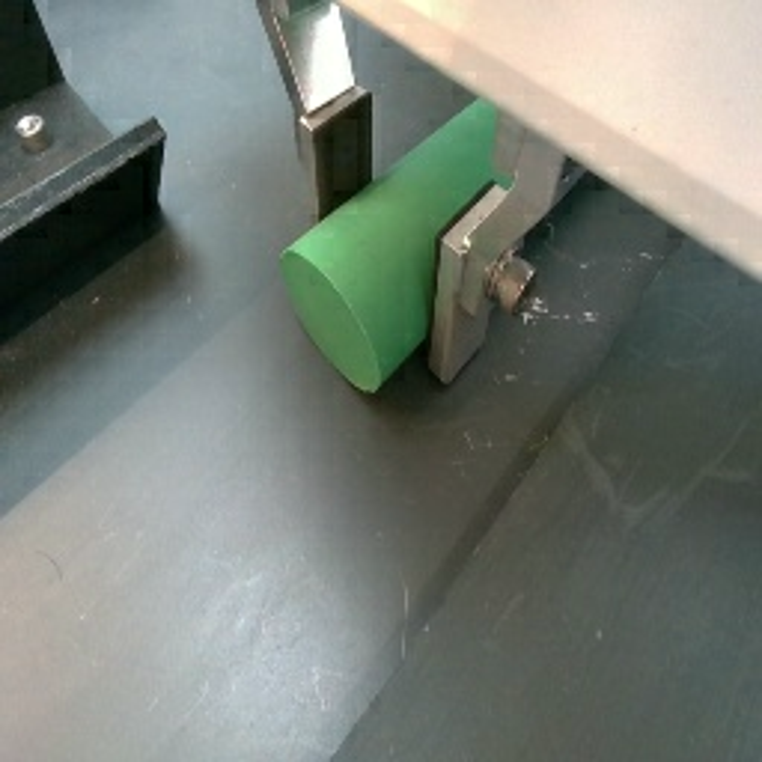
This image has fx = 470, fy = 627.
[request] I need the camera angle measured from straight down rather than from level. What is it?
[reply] 34 degrees.
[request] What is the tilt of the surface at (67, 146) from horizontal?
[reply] 1 degree.
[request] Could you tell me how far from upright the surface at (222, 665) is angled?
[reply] 90 degrees.
